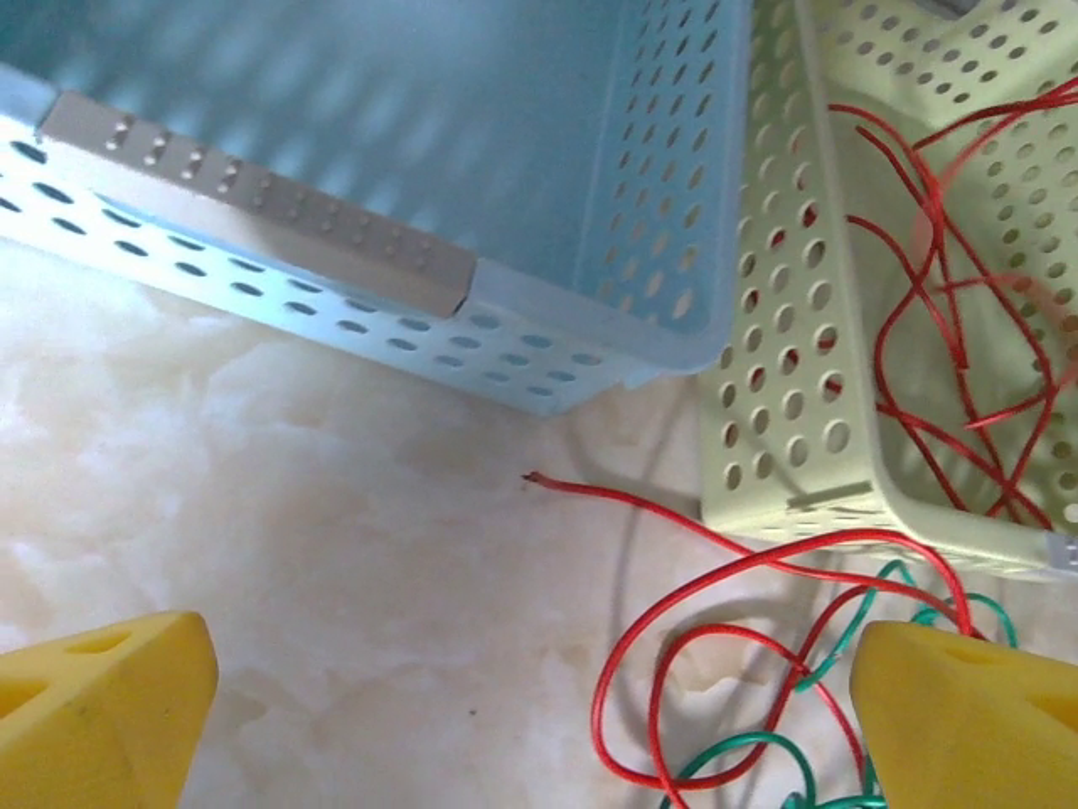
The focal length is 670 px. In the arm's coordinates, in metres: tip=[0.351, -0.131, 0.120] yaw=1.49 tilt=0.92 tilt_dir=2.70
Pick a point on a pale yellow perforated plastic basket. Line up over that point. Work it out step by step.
Pale yellow perforated plastic basket: pixel (802, 462)
Spot straight below the gripper: (370, 663)
Error right in the picture: about 0.108 m
Error up in the picture: about 0.055 m
Picture right, in the arm's axes = (cos(yaw), sin(yaw)) = (cos(1.49), sin(1.49)) = (0.081, 0.997)
Picture up, in the arm's axes = (-sin(yaw), cos(yaw)) = (-0.997, 0.081)
Move = error right * picture right + error up * picture up = 0.108 * (0.081, 0.997) + 0.055 * (-0.997, 0.081) = (-0.046, 0.112) m
New position = tip + move = (0.351, -0.131) + (-0.046, 0.112) = (0.305, -0.019) m
Length of the move = sqrt((-0.046)^2 + 0.112^2) = 0.121 m
Already lined up (within 0.02 m)? 0.121 >= 0.02, so no
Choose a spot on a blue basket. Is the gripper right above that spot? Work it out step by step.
Blue basket: pixel (489, 209)
Spot straight below the gripper: (370, 663)
Error right in the picture: about 0.027 m
Error up in the picture: about 0.156 m
Picture right, in the arm's axes = (cos(yaw), sin(yaw)) = (cos(1.49), sin(1.49)) = (0.081, 0.997)
Picture up, in the arm's axes = (-sin(yaw), cos(yaw)) = (-0.997, 0.081)
Move = error right * picture right + error up * picture up = 0.027 * (0.081, 0.997) + 0.156 * (-0.997, 0.081) = (-0.153, 0.040) m
New position = tip + move = (0.351, -0.131) + (-0.153, 0.040) = (0.198, -0.091) m
Length of the move = sqrt((-0.153)^2 + 0.040^2) = 0.158 m
Lined up (within 0.02 m)? 0.158 >= 0.02, so no
